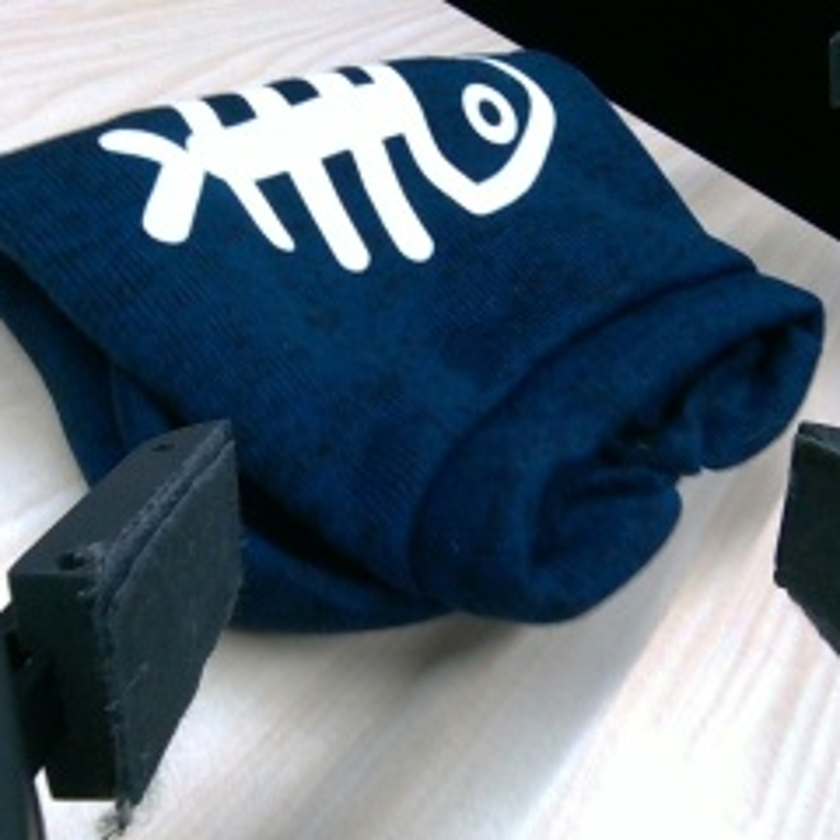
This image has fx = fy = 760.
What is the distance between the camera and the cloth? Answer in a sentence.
The camera is 0.201 meters from the cloth.
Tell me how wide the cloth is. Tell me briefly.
Probably around 0.193 meters.
